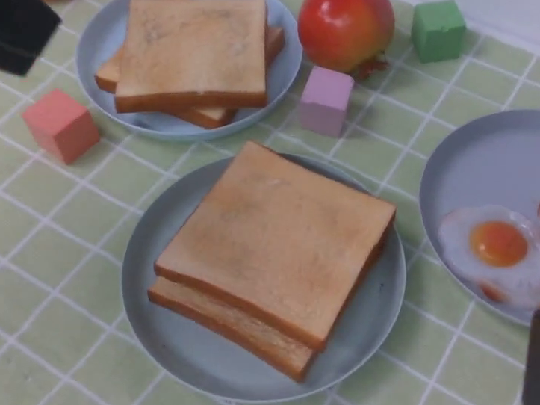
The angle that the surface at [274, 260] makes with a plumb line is 87 degrees.
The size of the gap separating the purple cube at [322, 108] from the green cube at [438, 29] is 0.08 metres.
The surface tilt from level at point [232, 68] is 1 degree.
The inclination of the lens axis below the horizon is 55 degrees.
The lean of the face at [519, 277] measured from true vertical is 83 degrees.
